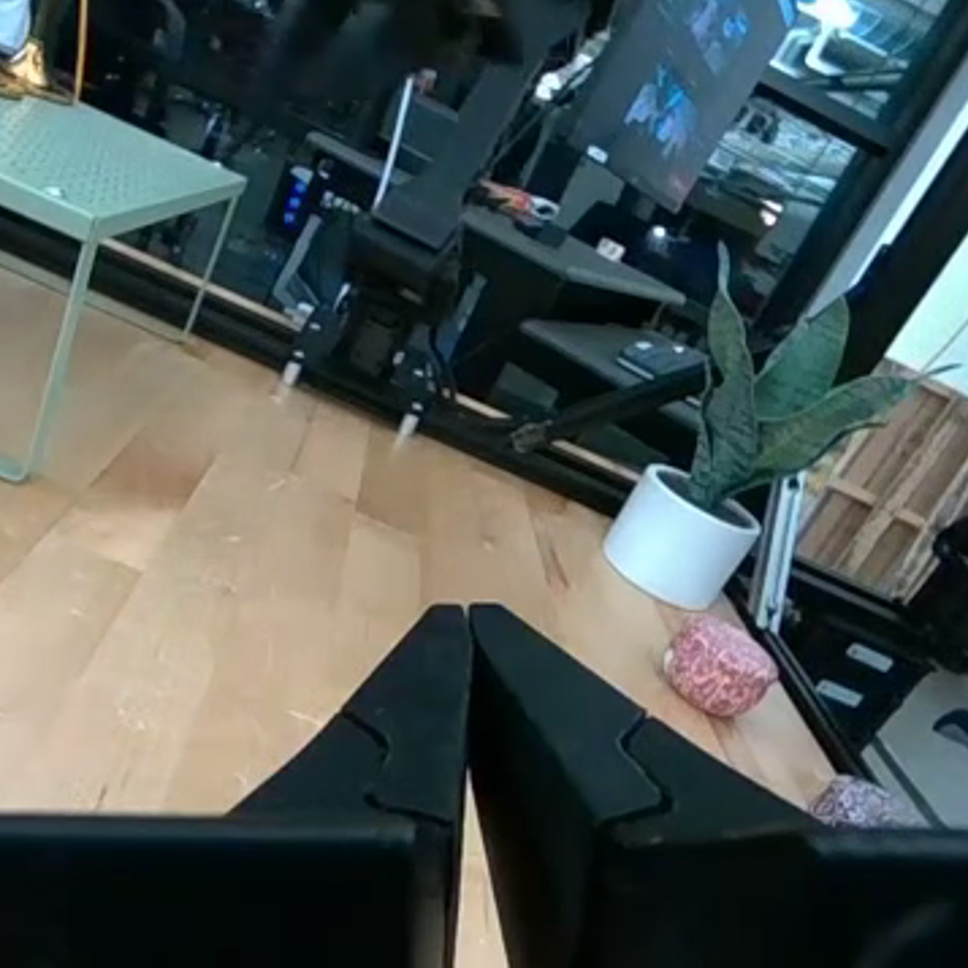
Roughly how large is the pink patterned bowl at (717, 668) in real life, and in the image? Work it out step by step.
Actual span ≈ 5.7 cm
Opposite edges: (679, 635), (755, 700)
Apparent span = √((755 − 679)² + (700 − 635)²) = 100 px
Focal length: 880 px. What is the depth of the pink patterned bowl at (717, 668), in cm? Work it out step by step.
Depth = focal length × actual span ÷ apparent span = 880 × 5.7 ÷ 100 = 50.2 cm
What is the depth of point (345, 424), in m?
0.696
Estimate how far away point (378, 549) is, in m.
0.530
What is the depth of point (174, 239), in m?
0.749
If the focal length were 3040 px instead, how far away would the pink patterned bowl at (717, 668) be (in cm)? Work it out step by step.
Depth = focal length × actual span ÷ apparent span = 3040 × 5.7 ÷ 100 = 173.3 cm
